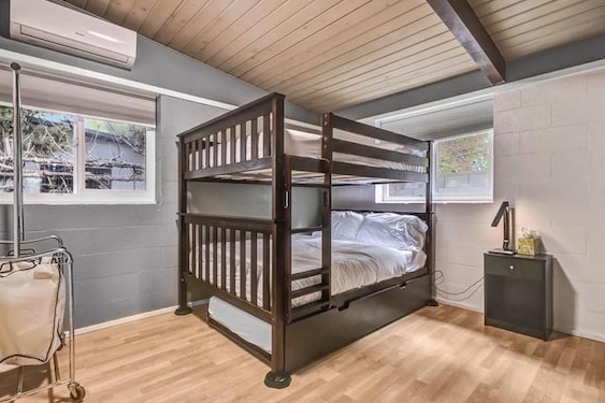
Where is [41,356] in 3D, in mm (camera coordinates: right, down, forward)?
(-1345, 796, 1504)

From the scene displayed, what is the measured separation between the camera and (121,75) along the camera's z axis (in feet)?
8.42

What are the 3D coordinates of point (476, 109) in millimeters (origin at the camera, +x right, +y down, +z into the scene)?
(1699, -906, 3091)

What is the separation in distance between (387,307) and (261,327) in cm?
115

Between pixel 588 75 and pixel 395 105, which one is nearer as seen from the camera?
pixel 588 75

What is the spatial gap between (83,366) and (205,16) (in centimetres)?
265

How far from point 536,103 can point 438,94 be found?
0.86 m

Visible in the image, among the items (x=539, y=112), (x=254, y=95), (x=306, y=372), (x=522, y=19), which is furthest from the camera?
(x=254, y=95)

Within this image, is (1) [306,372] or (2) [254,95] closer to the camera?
(1) [306,372]

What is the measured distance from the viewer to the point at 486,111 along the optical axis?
9.94 ft

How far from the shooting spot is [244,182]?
3.27 metres

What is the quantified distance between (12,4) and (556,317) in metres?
4.62

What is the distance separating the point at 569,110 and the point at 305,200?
9.21ft

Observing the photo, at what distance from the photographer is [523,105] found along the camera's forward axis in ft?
8.93

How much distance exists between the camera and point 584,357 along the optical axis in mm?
2129

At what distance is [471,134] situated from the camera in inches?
125

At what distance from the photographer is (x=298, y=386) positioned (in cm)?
172

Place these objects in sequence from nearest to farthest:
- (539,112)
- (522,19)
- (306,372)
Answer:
(306,372) → (522,19) → (539,112)

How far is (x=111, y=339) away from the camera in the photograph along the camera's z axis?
88.3 inches

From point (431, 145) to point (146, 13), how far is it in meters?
2.87

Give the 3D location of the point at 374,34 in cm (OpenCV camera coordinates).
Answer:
(57, -134, 250)

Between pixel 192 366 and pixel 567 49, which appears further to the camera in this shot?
pixel 567 49

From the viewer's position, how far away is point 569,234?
2.51 metres
